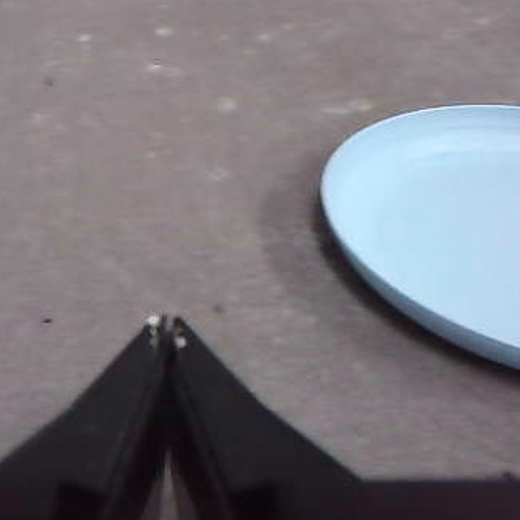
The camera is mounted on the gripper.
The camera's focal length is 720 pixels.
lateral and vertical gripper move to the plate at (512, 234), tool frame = Right by 163 mm, down by 64 mm
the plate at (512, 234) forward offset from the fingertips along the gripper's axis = 198 mm
